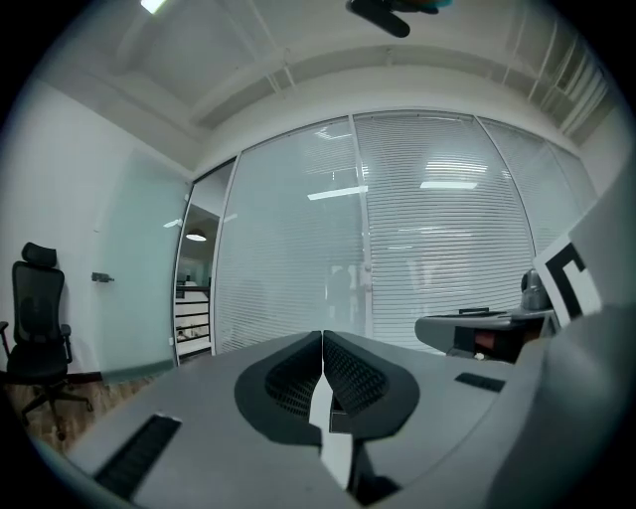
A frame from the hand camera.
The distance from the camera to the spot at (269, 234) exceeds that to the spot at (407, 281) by 0.272 meters.
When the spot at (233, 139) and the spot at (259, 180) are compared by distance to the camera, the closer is the spot at (259, 180).
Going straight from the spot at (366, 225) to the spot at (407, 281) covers 0.348 meters.
